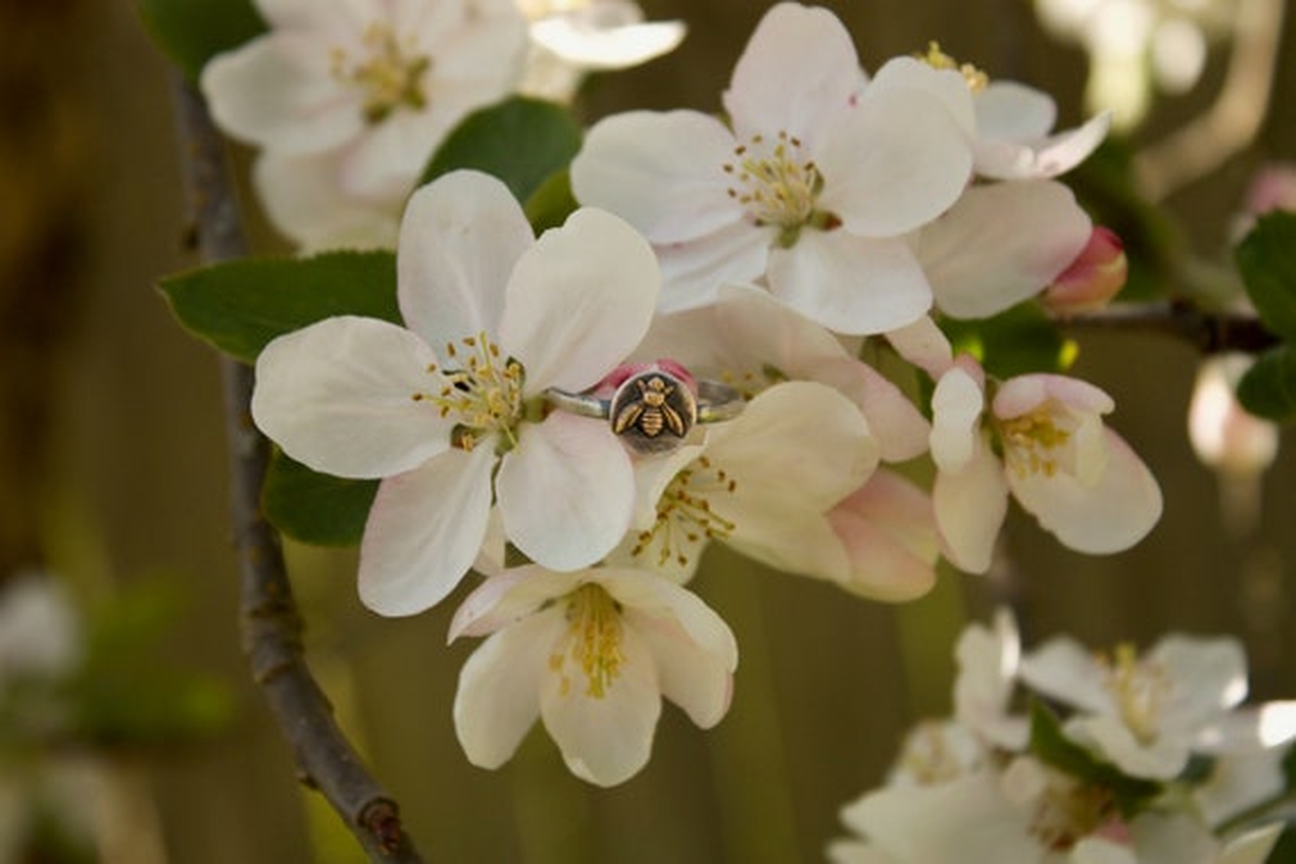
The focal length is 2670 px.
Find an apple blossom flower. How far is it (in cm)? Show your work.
Location: (471, 389)
Endpoints: (367, 603), (576, 212)
Size in the image = √((576 - 367)² + (603 - 212)²) = 443 px
Actual size ≈ 4.4 cm
Distance = focal length · actual size / size in the image = 2670 · 4.4 / 443 = 26.5 cm
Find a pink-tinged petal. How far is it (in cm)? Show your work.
Location: (351, 399)
Endpoints: (258, 371), (451, 426)
Size in the image = √((451 - 258)² + (426 - 371)²) = 201 px
Actual size ≈ 2.0 cm
Distance = focal length · actual size / size in the image = 2670 · 2.0 / 201 = 26.6 cm
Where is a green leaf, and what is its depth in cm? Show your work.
Location: (280, 296)
Endpoints: (171, 310), (394, 280)
Size in the image = √((394 - 171)² + (310 - 280)²) = 225 px
Actual size ≈ 2.4 cm
Distance = focal length · actual size / size in the image = 2670 · 2.4 / 225 = 28.5 cm
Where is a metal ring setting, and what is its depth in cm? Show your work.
Location: (653, 408)
Endpoints: (553, 405), (742, 408)
Size in the image = √((742 - 553)² + (408 - 405)²) = 189 px
Actual size ≈ 1.8 cm
Distance = focal length · actual size / size in the image = 2670 · 1.8 / 189 = 25.4 cm
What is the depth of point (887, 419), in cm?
27.1
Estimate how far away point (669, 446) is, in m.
0.255
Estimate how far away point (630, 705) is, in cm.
27.7
